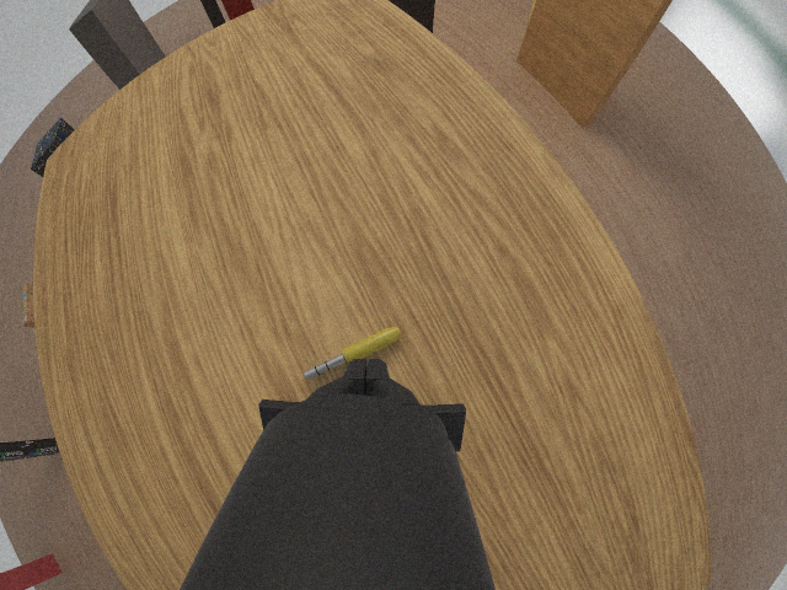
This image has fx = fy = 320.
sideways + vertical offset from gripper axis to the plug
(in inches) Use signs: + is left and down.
(+0.3, -0.2)
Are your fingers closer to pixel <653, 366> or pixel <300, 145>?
pixel <300, 145>
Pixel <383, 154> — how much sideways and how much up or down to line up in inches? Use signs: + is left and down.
(-0.3, -5.5)
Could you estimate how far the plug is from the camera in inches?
7.7
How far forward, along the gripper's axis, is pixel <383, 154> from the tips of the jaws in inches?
3.7
